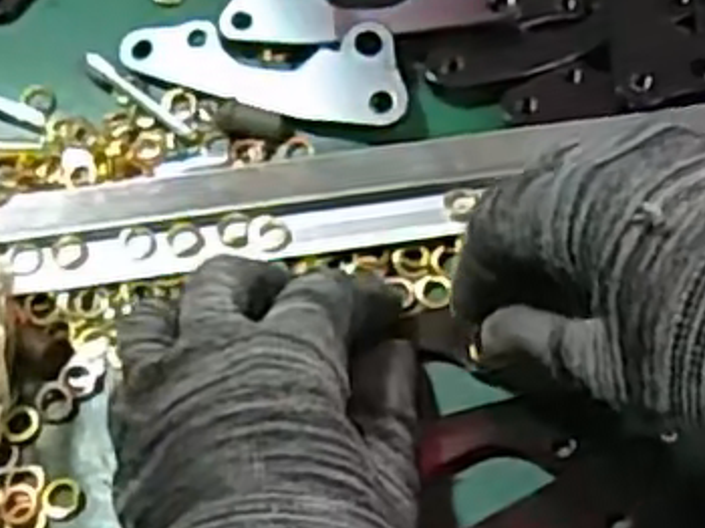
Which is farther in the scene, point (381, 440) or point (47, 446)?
point (47, 446)

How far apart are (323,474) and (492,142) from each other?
161 mm

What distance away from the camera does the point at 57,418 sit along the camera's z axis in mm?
378

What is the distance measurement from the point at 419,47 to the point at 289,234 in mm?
90

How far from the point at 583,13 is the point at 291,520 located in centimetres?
24.2

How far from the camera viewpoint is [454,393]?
1.223 ft

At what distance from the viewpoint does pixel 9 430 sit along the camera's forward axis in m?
0.37

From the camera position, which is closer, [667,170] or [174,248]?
[667,170]

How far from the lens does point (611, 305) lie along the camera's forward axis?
0.28 m

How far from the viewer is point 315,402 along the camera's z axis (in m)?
0.30

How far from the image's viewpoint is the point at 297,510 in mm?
291

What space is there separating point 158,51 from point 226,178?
0.07 m

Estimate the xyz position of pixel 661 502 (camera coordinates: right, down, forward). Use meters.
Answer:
(0.092, 0.071, 0.349)

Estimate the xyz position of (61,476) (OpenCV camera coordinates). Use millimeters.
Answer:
(-91, 66, 368)

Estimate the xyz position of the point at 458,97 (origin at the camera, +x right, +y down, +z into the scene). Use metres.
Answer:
(0.038, -0.060, 0.429)

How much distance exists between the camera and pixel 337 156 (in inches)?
16.35

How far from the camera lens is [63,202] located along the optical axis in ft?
1.35

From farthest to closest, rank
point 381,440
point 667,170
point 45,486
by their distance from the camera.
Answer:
point 45,486 > point 381,440 > point 667,170

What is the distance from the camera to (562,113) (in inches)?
16.62

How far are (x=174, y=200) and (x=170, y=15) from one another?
0.296ft

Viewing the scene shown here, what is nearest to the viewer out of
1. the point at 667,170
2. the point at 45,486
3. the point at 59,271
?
the point at 667,170
